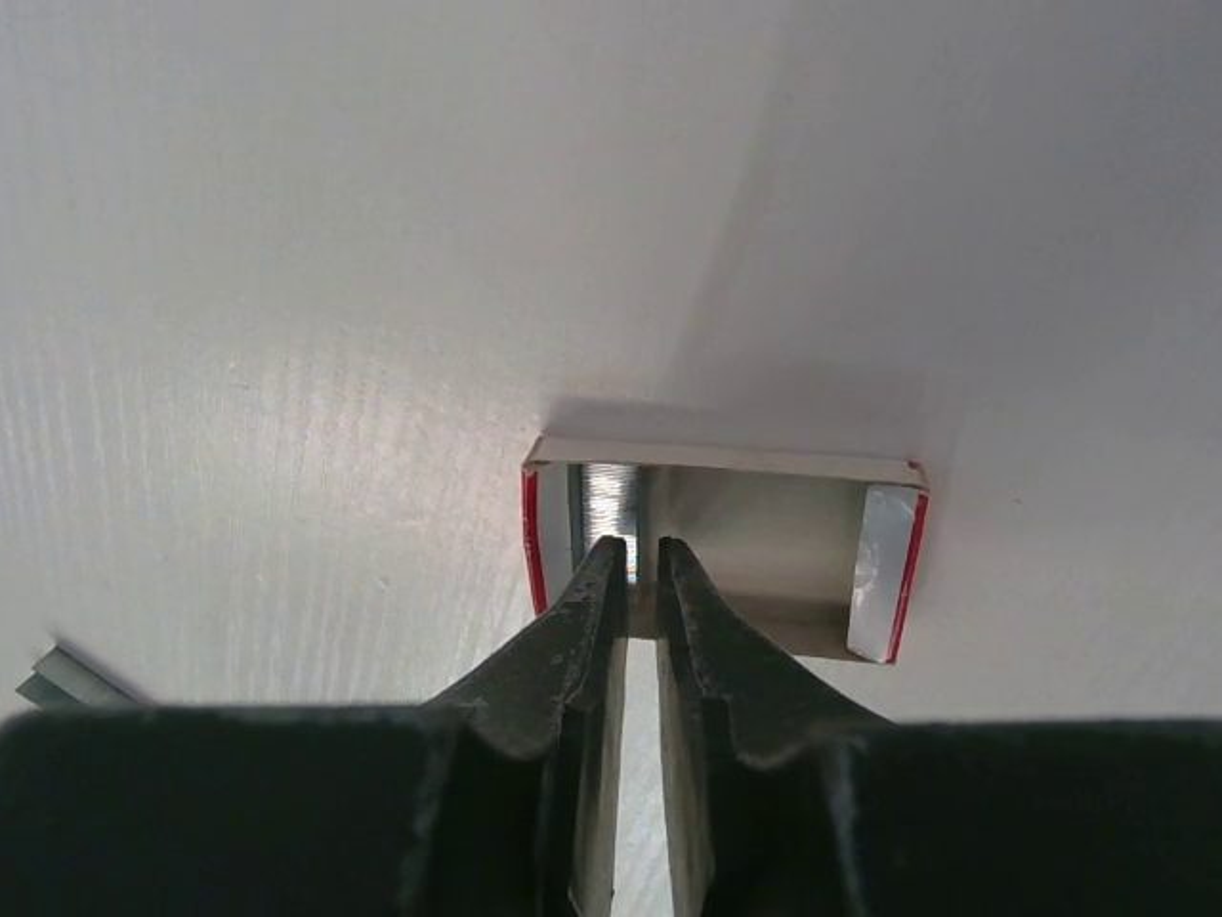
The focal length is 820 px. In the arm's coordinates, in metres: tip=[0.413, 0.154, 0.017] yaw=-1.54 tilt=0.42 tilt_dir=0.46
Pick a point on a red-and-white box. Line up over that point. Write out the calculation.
Red-and-white box: at (795, 524)
Spot straight below the gripper: (645, 531)
Error right in the image ≈ 0.027 m
Error up in the image ≈ 0.006 m
Image right, in the arm's axes = (cos(yaw), sin(yaw)) = (cos(-1.54), sin(-1.54)) = (0.031, -1.000)
Image up, in the arm's axes = (-sin(yaw), cos(yaw)) = (1.000, 0.031)
Move = error right × image right + error up × image up = 0.027 × (0.031, -1.000) + 0.006 × (1.000, 0.031) = (0.007, -0.027) m
New position = tip + move = (0.413, 0.154) + (0.007, -0.027) = (0.420, 0.127) m
Length of the move = √(0.007² + (-0.027)²) = 0.028 m
Already lined up (within 0.02 m)? 0.028 ≥ 0.02, so no
